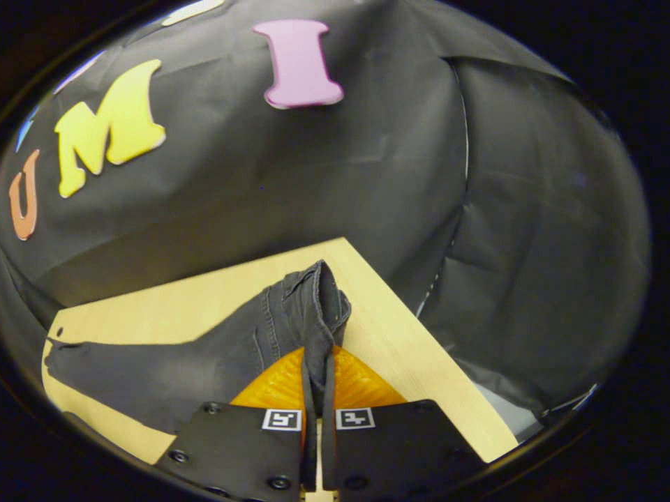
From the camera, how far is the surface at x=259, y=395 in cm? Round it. 8
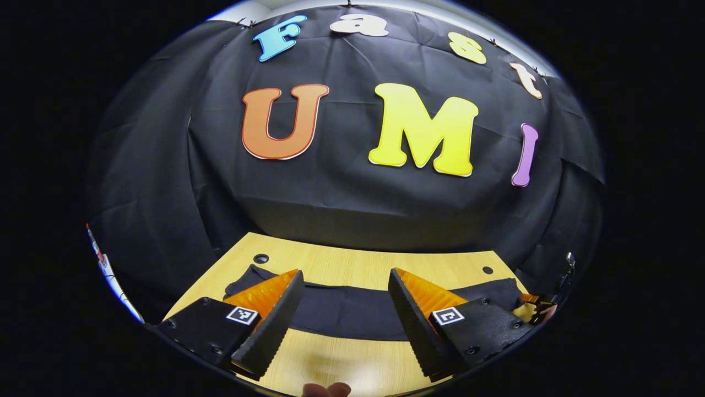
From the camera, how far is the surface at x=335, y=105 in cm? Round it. 48
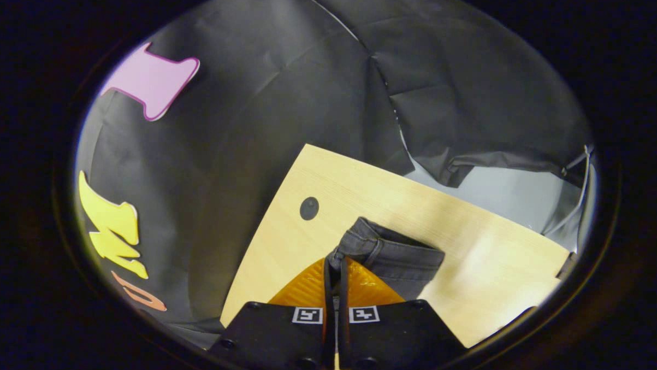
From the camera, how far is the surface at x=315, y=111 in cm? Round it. 46
